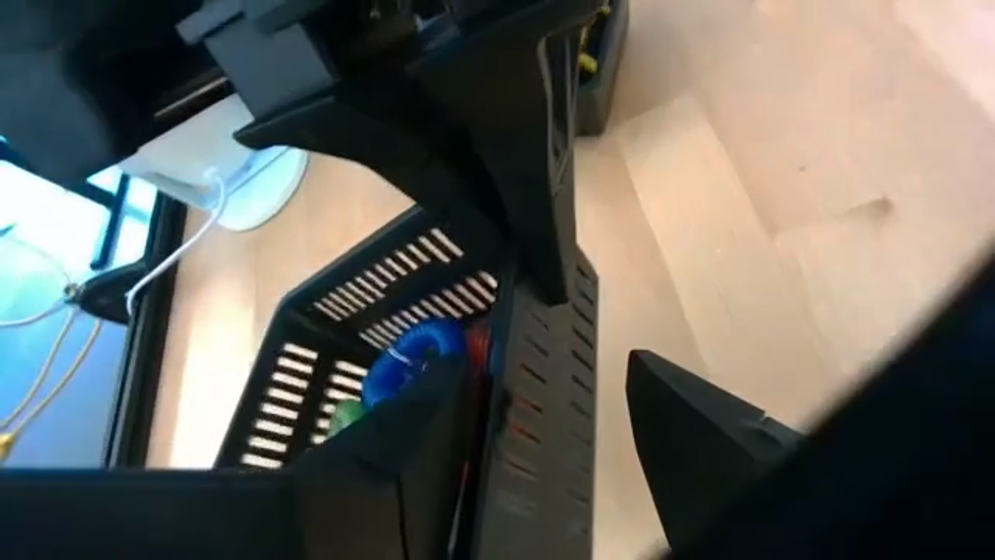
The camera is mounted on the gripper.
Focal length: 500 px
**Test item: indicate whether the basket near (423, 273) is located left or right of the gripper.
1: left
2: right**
1

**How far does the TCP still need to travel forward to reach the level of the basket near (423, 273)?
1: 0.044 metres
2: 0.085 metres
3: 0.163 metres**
2

